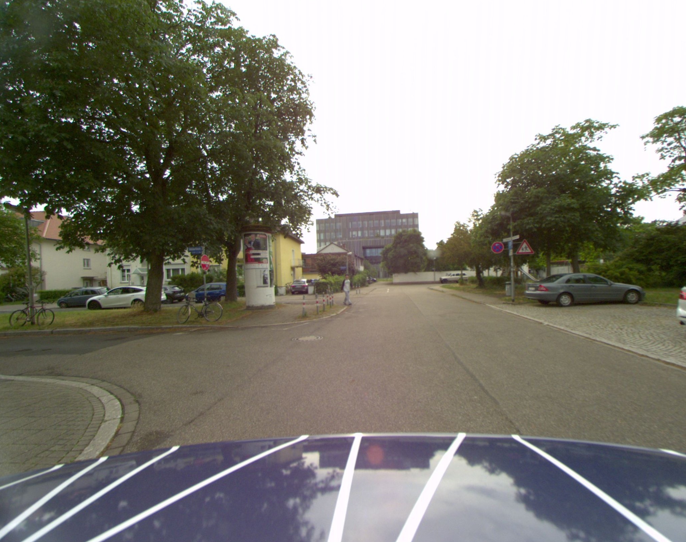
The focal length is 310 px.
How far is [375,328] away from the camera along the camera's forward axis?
9548 millimetres

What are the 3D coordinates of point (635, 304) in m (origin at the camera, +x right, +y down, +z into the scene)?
(12.14, 1.39, 11.91)

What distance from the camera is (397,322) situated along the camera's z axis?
10.5 meters

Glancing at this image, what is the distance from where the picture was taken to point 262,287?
48.5 ft

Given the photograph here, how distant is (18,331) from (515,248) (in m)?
23.3

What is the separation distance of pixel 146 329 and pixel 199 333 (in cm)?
216

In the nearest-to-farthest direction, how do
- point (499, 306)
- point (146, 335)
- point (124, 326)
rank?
point (146, 335)
point (124, 326)
point (499, 306)

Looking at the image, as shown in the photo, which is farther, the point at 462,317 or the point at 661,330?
the point at 462,317

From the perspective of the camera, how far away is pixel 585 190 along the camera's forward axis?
13.6 meters

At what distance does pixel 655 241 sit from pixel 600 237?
11.2 metres

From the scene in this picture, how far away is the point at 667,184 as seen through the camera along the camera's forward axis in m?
17.6

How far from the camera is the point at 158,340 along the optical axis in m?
9.39

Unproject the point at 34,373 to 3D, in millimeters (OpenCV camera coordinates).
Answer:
(-6181, 2060, 6442)

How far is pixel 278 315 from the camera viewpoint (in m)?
13.8

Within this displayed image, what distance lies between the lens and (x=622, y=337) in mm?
7198

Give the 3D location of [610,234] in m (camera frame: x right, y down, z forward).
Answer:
(13.03, -1.77, 14.19)

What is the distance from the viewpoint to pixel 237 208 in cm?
1532

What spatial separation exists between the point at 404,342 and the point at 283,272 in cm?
2766

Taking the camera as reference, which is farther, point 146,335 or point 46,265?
point 46,265

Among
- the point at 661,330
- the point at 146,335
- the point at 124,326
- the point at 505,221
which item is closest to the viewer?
the point at 661,330

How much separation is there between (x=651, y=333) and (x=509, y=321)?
3.64 m

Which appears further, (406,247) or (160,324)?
(406,247)

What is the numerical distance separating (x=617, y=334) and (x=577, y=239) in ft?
27.0
